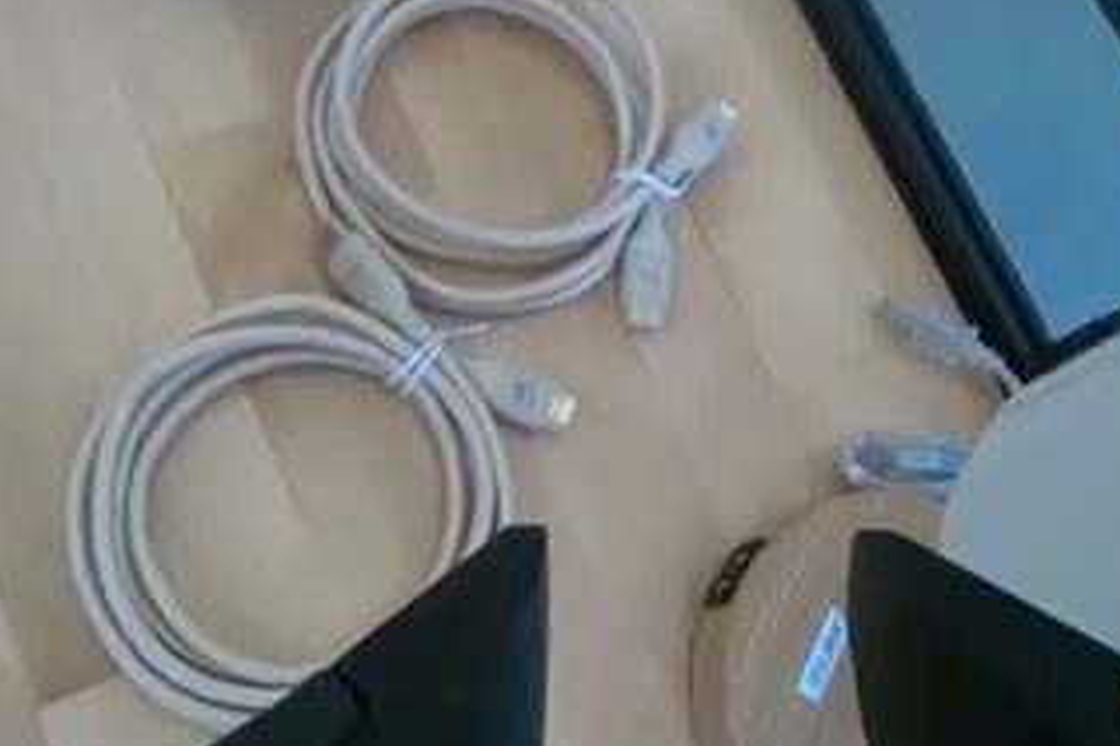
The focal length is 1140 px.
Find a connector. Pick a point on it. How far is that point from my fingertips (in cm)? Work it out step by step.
Where the fingertips would meet: pixel (714, 574), depth ≈ 10.9 cm
Connector: pixel (526, 401), depth ≈ 41.5 cm
Ahead = object depth − fingertip depth = 41.5 − 10.9 = 30.6 cm
Right of the fingertips ≈ -3.8 cm
Down from the fingertips ≈ -1.1 cm
Distance = √(ahead² + right² + down²) = √(30.6² + (-3.8)² + (-1.1)²) = 30.9 cm
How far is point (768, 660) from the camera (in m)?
0.388
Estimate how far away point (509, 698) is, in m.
0.081
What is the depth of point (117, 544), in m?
0.358
